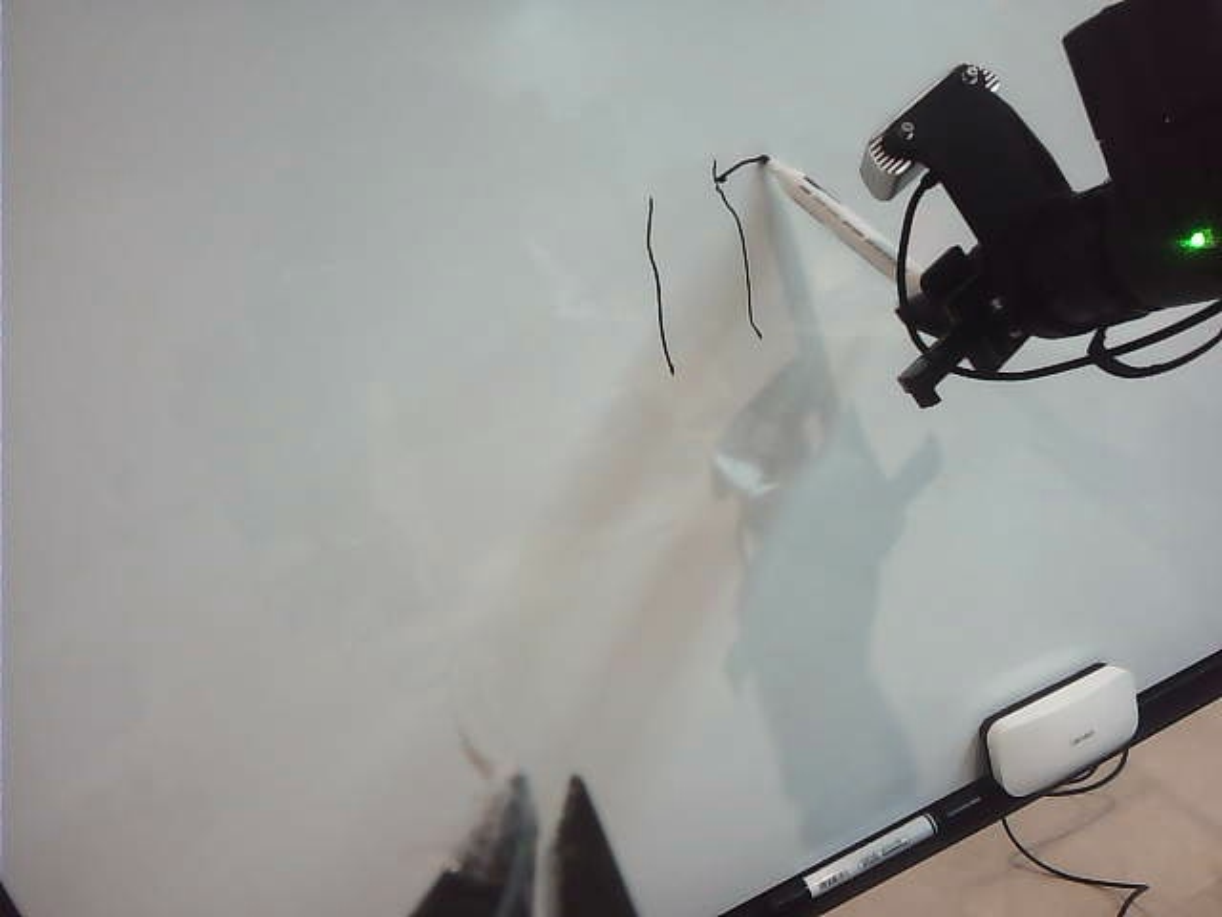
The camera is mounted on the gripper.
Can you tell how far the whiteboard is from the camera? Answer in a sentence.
The whiteboard appears at a camera distance of 18.9 in.
